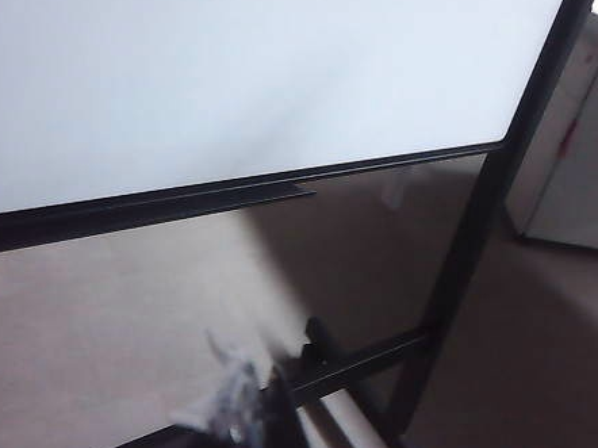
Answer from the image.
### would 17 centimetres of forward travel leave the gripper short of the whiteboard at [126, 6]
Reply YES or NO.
YES.

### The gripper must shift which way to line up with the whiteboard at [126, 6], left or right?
Left.

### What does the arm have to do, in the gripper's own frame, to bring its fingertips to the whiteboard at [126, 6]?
12.6 centimetres left, 4.3 centimetres down and 35.1 centimetres forward.

